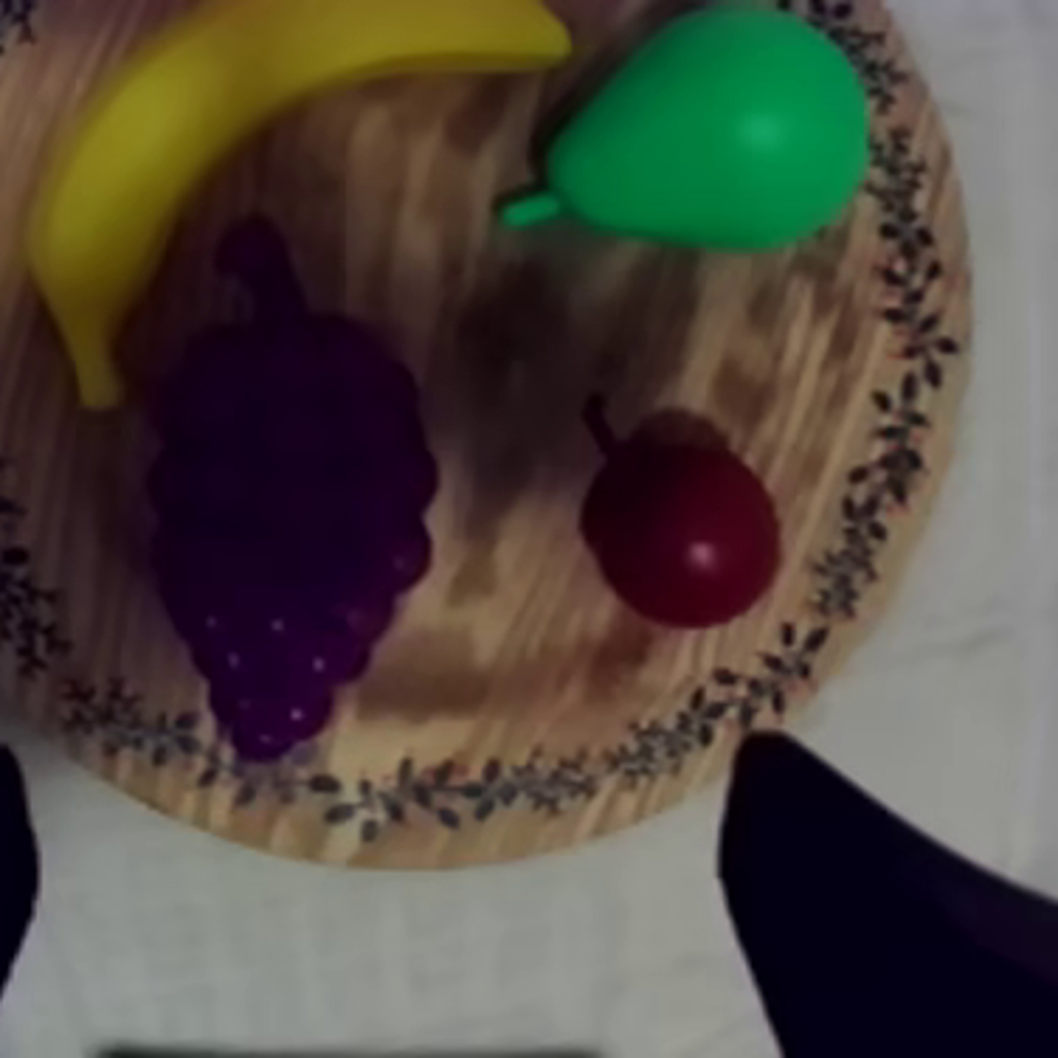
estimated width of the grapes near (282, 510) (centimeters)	6
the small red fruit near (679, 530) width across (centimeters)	5
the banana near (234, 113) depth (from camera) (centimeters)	22
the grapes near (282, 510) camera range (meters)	0.23
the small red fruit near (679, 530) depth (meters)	0.26
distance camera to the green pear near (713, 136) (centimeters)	22
